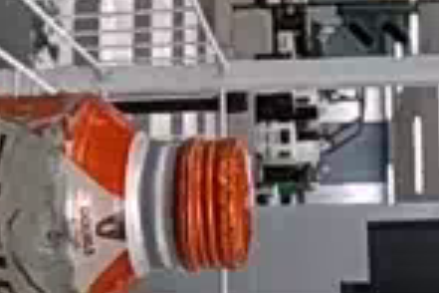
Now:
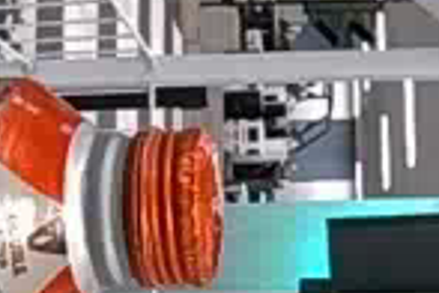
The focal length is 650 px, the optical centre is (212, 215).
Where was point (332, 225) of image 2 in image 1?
[372, 228]
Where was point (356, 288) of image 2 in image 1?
[398, 292]
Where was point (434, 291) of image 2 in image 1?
out of view
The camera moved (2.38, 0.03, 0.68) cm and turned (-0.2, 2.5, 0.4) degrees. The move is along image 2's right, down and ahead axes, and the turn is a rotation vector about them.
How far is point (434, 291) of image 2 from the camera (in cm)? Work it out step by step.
Same point in image 1: out of view, so can't triangulate
Estimated depth ≈ 127.8 cm
